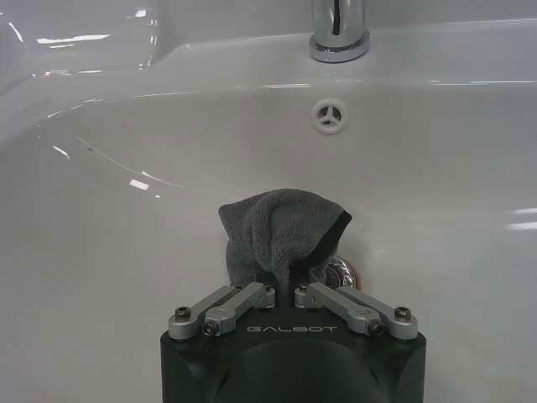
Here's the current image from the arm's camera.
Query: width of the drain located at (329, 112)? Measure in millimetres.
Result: 27 millimetres or so.
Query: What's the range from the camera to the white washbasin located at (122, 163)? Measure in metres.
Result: Estimated at 0.315 metres.
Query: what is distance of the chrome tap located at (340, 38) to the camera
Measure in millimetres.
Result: Around 252 millimetres.
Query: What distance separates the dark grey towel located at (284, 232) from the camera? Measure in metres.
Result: About 0.186 metres from the camera.
